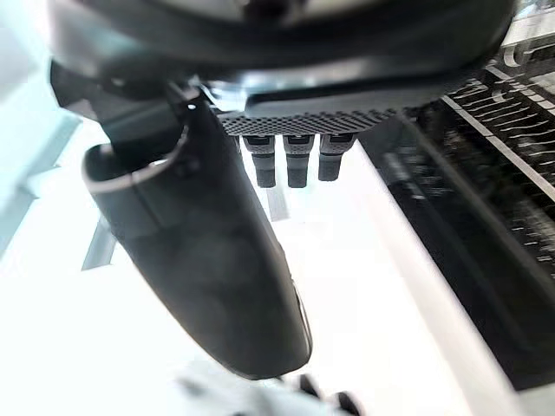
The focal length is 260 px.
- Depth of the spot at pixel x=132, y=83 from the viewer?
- 4.6 cm.
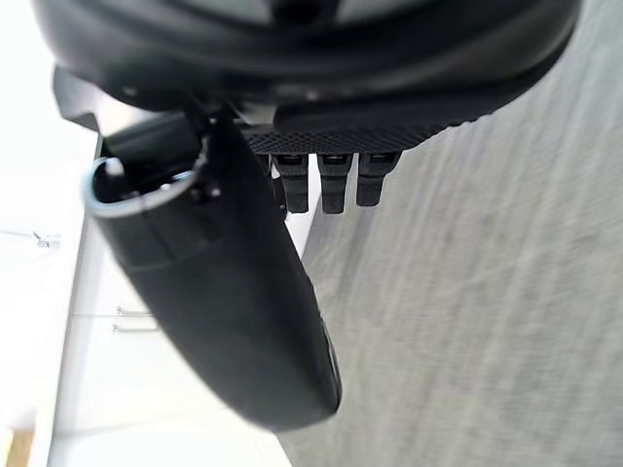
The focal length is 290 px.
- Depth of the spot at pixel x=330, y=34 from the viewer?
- 4.2 cm.
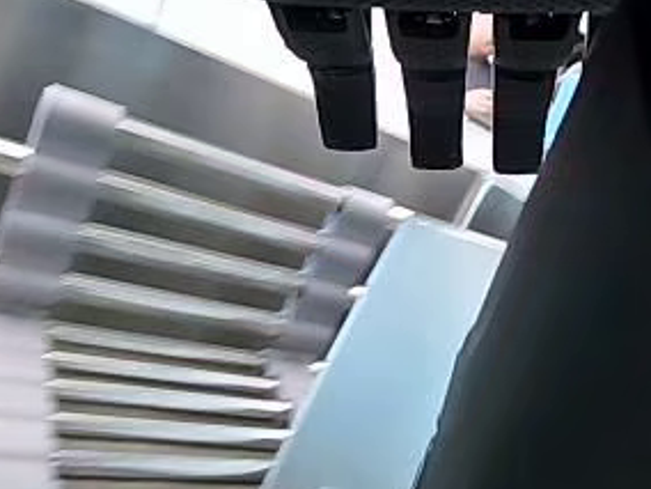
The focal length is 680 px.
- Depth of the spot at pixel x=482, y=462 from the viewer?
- 6.7 cm.
